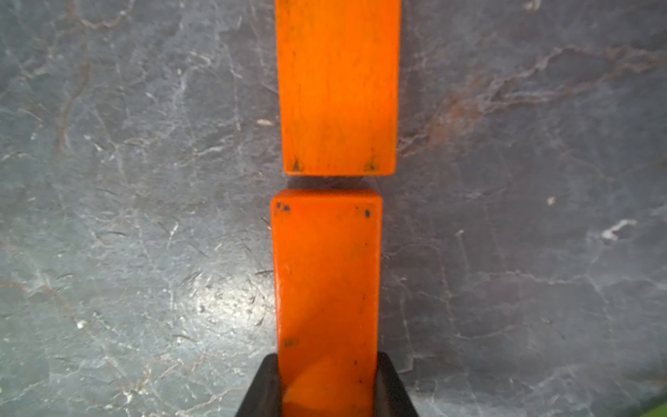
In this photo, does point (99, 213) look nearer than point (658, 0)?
No

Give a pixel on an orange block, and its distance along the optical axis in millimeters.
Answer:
(328, 286), 79 millimeters

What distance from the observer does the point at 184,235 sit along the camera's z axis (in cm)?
9.8

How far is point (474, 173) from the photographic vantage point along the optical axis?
0.085 meters

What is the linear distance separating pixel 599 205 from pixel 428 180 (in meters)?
0.049

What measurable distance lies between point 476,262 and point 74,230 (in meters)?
0.140

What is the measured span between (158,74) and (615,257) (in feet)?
0.487

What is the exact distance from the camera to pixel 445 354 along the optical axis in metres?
0.097

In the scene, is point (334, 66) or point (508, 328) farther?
point (508, 328)

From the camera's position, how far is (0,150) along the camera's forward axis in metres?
0.098

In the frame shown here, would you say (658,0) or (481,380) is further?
(481,380)

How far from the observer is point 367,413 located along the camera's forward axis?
84mm

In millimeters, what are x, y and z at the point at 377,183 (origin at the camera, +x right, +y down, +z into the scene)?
(13, -7, 88)

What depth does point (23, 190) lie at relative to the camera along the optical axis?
10.0 cm

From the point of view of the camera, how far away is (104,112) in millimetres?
92

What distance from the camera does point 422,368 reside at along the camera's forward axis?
99 millimetres

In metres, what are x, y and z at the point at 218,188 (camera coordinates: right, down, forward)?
(-0.038, -0.006, 0.093)

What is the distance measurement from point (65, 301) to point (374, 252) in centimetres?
12.1
